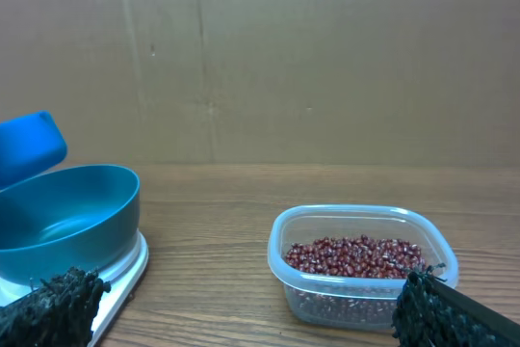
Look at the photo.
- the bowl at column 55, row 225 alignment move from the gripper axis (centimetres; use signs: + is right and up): (-24.7, -14.8)
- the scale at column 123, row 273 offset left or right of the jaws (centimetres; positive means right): -14.0
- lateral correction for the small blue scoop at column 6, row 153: left
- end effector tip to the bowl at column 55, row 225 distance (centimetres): 38.0
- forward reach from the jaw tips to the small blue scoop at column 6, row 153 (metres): 0.178
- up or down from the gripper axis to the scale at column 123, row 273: down
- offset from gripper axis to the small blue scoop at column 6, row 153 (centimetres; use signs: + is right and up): (-21.6, -2.6)
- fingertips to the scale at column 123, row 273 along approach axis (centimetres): 18.6
